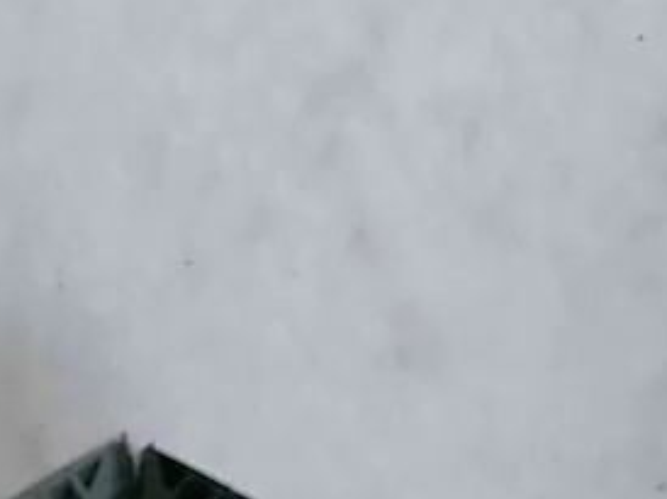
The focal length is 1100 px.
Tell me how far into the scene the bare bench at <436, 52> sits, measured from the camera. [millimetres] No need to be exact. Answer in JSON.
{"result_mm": 168}
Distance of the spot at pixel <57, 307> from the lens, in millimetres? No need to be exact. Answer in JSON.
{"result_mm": 165}
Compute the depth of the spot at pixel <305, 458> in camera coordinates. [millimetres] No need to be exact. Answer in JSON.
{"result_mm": 159}
